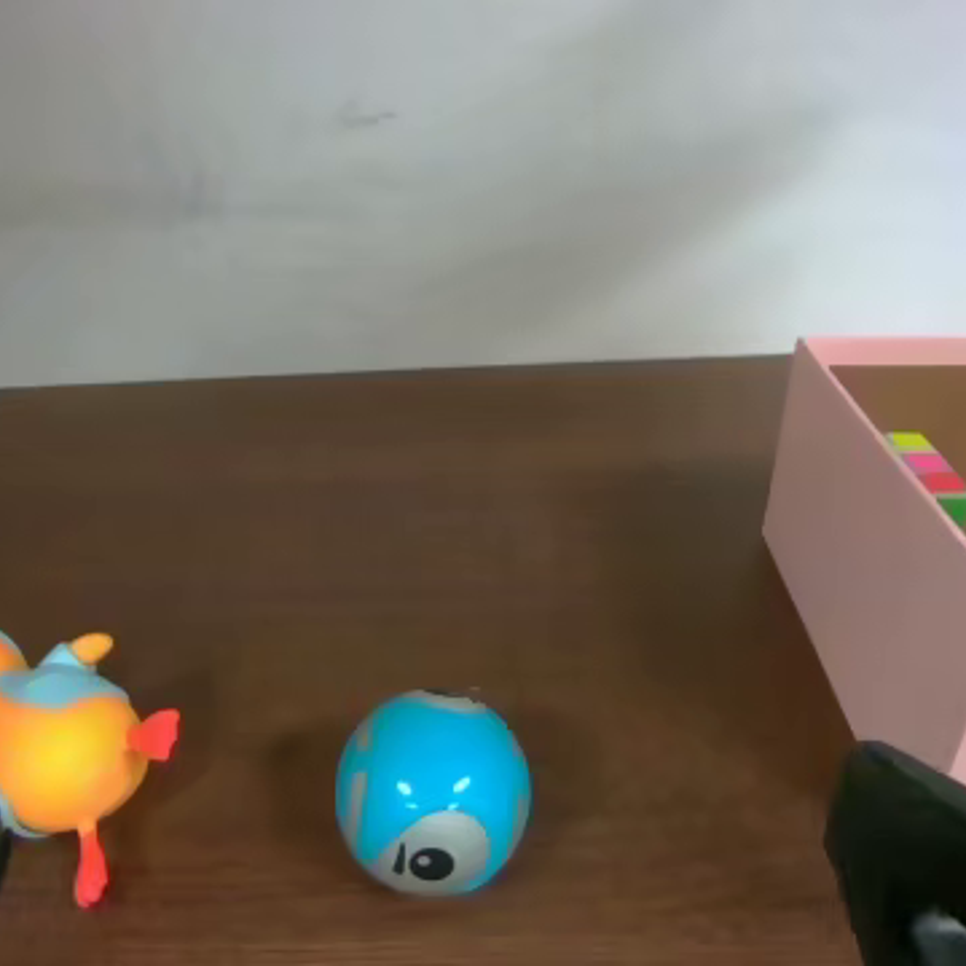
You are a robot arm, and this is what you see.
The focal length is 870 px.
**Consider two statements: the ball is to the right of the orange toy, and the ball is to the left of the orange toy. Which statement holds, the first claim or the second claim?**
the first claim

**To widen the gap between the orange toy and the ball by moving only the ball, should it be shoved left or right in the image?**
right

